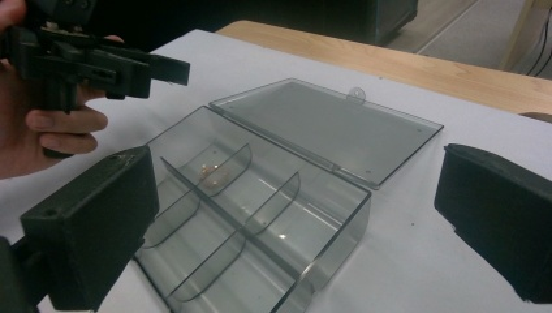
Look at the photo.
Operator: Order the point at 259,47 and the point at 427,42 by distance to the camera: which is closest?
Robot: the point at 259,47
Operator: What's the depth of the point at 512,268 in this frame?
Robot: 62 millimeters
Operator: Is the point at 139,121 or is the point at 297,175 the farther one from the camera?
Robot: the point at 139,121
